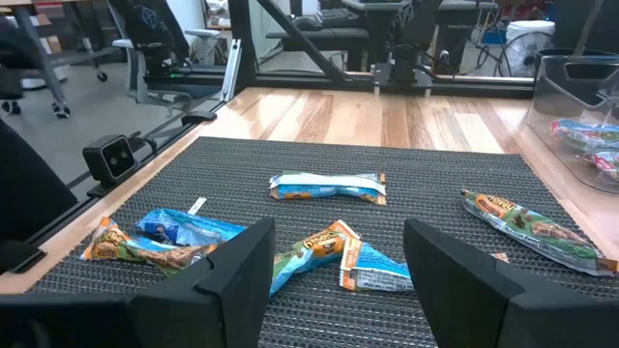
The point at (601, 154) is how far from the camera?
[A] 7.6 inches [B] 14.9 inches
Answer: B
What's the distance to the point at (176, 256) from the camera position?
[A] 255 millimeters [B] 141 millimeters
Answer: A
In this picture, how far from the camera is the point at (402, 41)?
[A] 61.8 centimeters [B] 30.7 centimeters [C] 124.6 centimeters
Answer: A
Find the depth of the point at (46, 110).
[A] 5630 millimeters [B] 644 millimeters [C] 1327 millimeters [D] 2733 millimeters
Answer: D
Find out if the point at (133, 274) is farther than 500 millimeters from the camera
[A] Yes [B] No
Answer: B
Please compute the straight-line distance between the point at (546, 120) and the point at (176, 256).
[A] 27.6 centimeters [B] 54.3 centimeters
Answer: B
